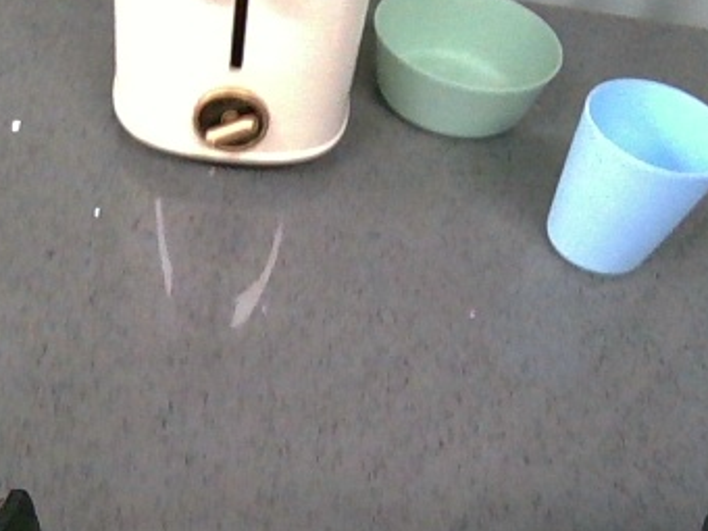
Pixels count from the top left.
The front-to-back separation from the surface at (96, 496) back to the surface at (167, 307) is 7.7 centimeters.
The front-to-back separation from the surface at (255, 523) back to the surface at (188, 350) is 5.4 centimeters.
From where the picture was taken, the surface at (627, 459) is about 38.6 centimeters away.
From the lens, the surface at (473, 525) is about 34.4 centimeters away.
